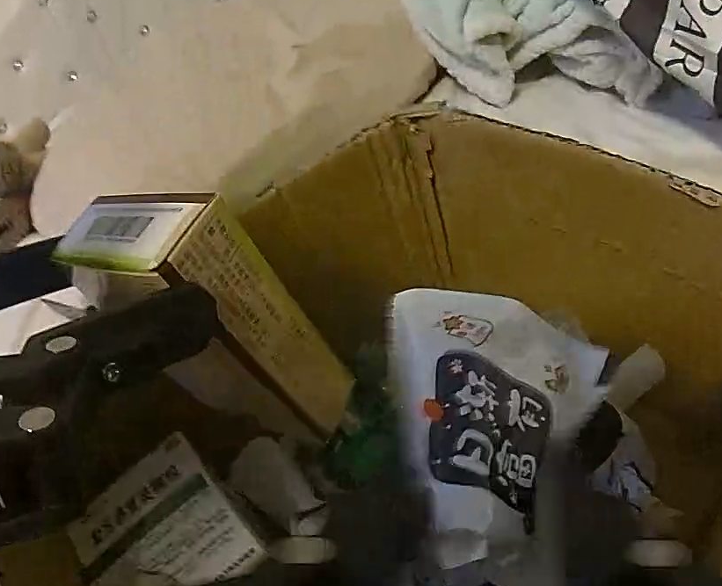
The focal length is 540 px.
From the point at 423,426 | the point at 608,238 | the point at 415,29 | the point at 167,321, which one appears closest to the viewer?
the point at 423,426

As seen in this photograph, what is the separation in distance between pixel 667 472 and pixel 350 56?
0.47 meters

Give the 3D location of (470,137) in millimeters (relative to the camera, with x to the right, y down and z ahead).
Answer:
(51, -75, 250)

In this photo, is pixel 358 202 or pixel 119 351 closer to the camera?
pixel 119 351

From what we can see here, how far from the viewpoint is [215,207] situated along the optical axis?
14.3 centimetres

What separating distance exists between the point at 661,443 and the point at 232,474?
219 mm

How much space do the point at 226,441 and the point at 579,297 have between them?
195 mm

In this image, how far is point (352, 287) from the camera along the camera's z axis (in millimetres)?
294

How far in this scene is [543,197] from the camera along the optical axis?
0.23 metres

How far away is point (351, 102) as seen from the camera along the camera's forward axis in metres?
0.50

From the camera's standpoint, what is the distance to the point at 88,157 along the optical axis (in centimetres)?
48.3

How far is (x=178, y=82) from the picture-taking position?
0.50 metres

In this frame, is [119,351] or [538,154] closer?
[119,351]

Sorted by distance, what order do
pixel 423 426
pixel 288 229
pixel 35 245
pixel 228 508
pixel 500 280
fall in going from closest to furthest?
pixel 423 426 < pixel 35 245 < pixel 228 508 < pixel 288 229 < pixel 500 280

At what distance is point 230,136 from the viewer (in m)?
0.44

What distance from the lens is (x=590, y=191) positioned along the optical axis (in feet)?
0.69

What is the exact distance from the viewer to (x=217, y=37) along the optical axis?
0.54m

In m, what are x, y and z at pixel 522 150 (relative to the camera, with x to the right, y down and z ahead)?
(0.070, -0.064, 0.229)

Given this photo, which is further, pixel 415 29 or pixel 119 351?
pixel 415 29

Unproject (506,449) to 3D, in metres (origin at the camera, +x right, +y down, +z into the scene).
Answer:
(0.029, 0.032, 0.103)

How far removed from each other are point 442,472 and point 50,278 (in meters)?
0.15

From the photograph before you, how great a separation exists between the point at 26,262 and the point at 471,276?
242 mm

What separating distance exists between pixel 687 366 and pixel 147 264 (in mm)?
228
